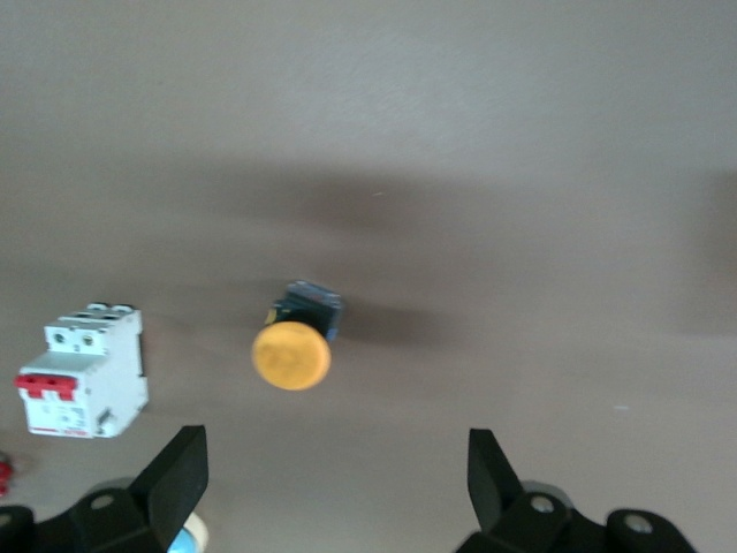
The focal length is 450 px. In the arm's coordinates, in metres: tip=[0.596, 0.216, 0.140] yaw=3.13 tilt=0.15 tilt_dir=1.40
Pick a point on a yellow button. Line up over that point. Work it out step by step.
Yellow button: pixel (290, 351)
Where the gripper would land: (358, 308)
Offset right in the image ≈ -0.032 m
Offset up in the image ≈ 0.004 m
Image right, in the arm's axes = (cos(yaw), sin(yaw)) = (cos(3.13), sin(3.13)) = (-1.000, 0.012)
Image up, in the arm's axes = (-sin(yaw), cos(yaw)) = (-0.012, -1.000)
Move = offset right * image right + offset up * image up = -0.032 * (-1.000, 0.012) + 0.004 * (-0.012, -1.000) = (0.032, -0.004) m
New position = tip + move = (0.596, 0.216) + (0.032, -0.004) = (0.628, 0.212) m
Distance to move = sqrt(0.032^2 + (-0.004)^2) = 0.032 m
Lined up before the move (within 0.02 m)? 0.032 >= 0.02, so no
